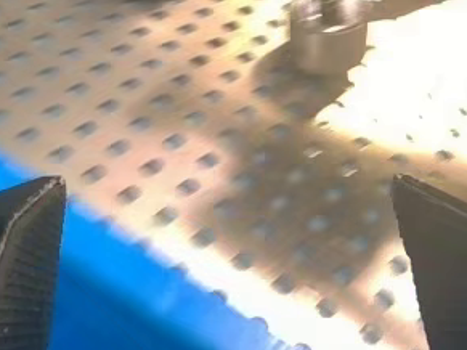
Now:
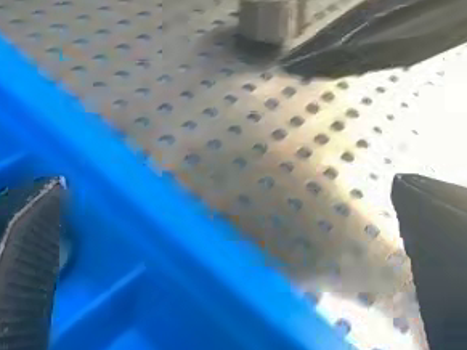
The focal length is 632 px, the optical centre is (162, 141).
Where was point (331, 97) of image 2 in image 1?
[233, 26]
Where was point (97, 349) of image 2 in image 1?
out of view
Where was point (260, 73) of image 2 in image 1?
[151, 12]
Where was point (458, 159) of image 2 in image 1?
[379, 71]
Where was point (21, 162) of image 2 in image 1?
out of view
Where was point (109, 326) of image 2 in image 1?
out of view
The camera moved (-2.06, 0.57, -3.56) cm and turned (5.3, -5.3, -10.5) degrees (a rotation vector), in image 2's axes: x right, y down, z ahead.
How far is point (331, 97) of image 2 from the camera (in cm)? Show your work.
Same point in image 1: (233, 26)
Lens distortion: small
Without the rotation = (233, 26) rotated by (-5.3, 5.3, 10.5) degrees = (306, 104)
Disparity in x = 306 - 331 = -25 px
Pixels from centre = 306 - 162 = 144 px
Depth = (focal length × move right - pixels from centre × move ahead) / disparity = (632 × (-2.06) - 144 × (-3.56)) / (-25) = (-1301.92 - (-512.64)) / (-25) = -789.28 / (-25) = 31.6 cm
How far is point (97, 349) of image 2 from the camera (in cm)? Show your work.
Same point in image 1: out of view, so can't triangulate
Estimated depth ≈ 18.9 cm
